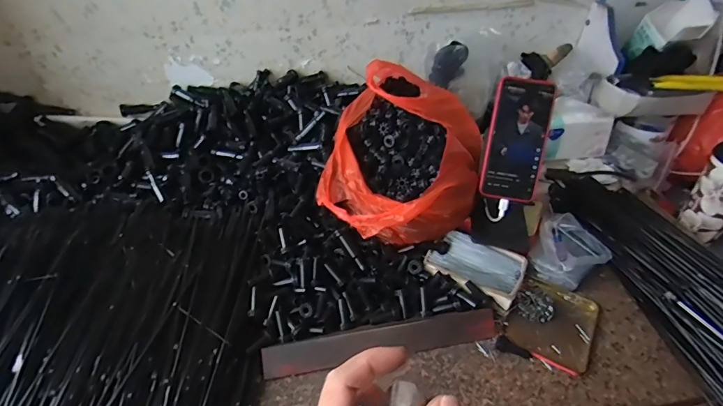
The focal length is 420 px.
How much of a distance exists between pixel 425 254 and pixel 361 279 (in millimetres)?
101

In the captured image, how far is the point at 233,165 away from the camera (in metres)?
0.727

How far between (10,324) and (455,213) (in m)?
0.532

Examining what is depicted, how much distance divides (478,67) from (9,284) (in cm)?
76.8

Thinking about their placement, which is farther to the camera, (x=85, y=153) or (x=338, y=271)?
(x=85, y=153)

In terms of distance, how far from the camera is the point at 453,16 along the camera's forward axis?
32.35 inches

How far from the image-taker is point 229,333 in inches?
18.68

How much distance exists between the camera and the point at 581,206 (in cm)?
62.5

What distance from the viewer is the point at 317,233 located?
614 mm

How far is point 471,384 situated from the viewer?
480 mm

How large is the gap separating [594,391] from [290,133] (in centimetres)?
58.1

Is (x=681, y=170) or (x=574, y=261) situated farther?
(x=681, y=170)

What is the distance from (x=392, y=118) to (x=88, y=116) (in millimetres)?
598

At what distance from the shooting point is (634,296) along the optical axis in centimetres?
56.0

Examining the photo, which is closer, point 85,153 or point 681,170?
point 85,153

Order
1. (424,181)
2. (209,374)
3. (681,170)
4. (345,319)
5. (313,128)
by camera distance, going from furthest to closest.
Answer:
(681,170), (313,128), (424,181), (345,319), (209,374)

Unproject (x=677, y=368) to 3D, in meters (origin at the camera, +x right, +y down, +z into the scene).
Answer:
(0.375, 0.196, 0.493)

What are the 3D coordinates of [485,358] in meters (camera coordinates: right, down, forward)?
(0.151, 0.189, 0.506)

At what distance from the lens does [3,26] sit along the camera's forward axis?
0.703 m

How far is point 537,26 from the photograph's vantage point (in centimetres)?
86.4

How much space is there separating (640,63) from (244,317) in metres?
0.919

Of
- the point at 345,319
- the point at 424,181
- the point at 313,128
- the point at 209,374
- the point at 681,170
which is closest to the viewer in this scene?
the point at 209,374

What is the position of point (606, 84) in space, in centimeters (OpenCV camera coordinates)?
(46.3, -22.5, 78.6)
